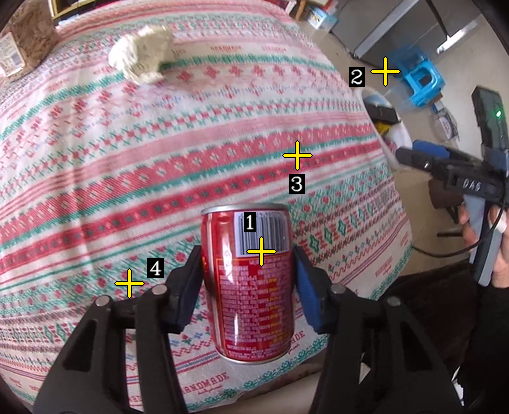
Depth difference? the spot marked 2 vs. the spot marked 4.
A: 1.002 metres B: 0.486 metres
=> A: 1.002 metres
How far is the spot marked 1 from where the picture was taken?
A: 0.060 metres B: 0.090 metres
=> B: 0.090 metres
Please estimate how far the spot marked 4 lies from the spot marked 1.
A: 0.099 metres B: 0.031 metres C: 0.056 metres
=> A: 0.099 metres
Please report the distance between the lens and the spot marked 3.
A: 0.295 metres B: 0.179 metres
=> B: 0.179 metres
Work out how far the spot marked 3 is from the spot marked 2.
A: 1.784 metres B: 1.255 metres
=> A: 1.784 metres
